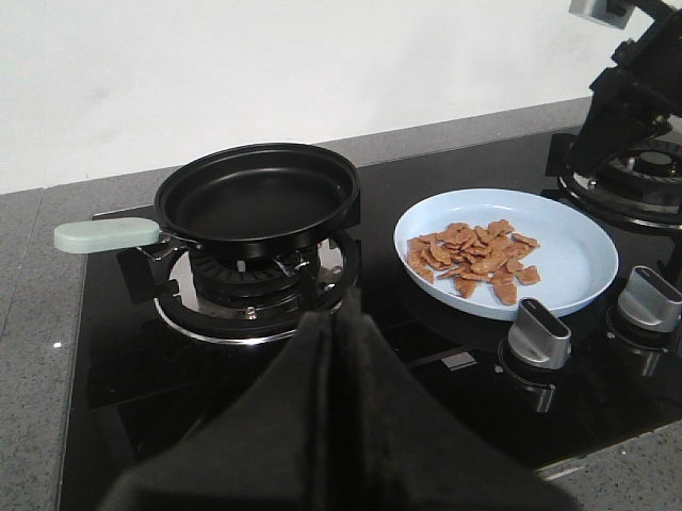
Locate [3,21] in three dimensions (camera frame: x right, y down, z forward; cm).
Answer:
(-34.2, -21.3, 53.1)

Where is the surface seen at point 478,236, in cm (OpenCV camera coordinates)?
(12.3, 0.4, 47.0)

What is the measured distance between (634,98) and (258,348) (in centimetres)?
33.5

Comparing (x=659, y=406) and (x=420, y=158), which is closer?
(x=659, y=406)

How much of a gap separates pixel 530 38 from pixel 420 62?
17.1cm

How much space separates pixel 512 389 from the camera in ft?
1.157

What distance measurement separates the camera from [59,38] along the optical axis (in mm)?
556

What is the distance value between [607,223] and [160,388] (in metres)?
0.432

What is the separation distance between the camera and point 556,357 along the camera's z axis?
345 mm

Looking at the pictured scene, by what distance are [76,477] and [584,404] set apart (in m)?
0.318

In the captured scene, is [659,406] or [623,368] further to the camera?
[623,368]

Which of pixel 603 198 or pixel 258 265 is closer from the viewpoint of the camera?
pixel 258 265

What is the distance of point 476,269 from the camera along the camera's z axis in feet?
1.424

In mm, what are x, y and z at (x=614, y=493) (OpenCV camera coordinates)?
(153, 147, 295)

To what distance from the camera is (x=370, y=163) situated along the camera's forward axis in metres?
0.662

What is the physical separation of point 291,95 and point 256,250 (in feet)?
1.194

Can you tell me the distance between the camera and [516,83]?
781 millimetres

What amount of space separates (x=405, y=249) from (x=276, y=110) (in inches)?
12.12

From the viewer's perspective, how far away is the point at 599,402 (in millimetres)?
342

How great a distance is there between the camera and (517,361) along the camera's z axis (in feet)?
1.203

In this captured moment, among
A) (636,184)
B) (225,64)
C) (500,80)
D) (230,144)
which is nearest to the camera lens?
(636,184)

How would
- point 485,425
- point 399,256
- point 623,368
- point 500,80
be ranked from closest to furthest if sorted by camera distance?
point 485,425 < point 623,368 < point 399,256 < point 500,80

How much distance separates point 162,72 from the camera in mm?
608
